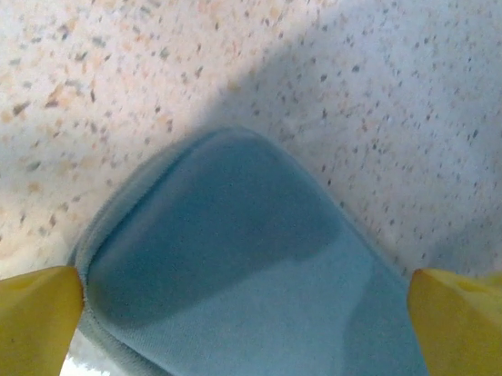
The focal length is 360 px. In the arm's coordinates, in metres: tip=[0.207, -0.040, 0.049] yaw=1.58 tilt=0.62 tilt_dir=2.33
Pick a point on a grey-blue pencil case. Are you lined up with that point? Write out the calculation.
Grey-blue pencil case: at (245, 277)
Where the gripper would land if lowered straight down: (193, 246)
Gap right in the picture ≈ 0.021 m
Gap up in the picture ≈ -0.015 m
Picture right, in the arm's axes = (cos(yaw), sin(yaw)) = (cos(1.58), sin(1.58)) = (-0.009, 1.000)
Picture up, in the arm's axes = (-sin(yaw), cos(yaw)) = (-1.000, -0.009)
Move = gap right · picture right + gap up · picture up = 0.021 · (-0.009, 1.000) + (-0.015) · (-1.000, -0.009) = (0.015, 0.021) m
Goal = tip + move = (0.207, -0.040) + (0.015, 0.021) = (0.222, -0.019) m
Distance to move = √(0.015² + 0.021²) = 0.026 m
Lined up (within 0.02 m)? 0.026 ≥ 0.02, so no
